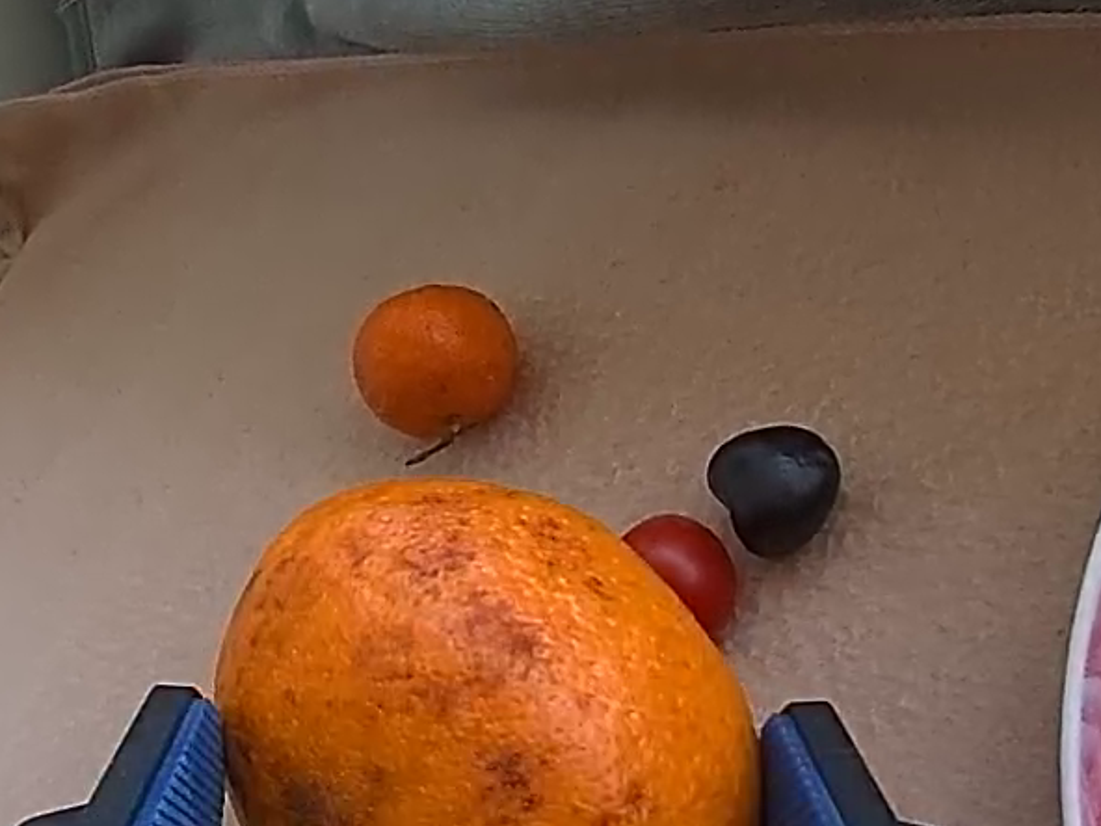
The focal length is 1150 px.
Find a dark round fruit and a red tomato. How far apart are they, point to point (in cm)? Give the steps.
Dark round fruit: at (774, 475), depth: about 20.7 cm
Red tomato: at (692, 551), depth: about 20.8 cm
Offset in the image plane: about 2.1 cm
Depth offset = 20.8 - 20.7 = 0.1 cm
Total distance = sqrt(offset in the image plane^2 + depth offset^2) = sqrt(2.1^2 + 0.1^2) = 2.1 cm
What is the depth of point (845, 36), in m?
0.26
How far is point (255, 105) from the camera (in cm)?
38.8
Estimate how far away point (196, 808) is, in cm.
11.0
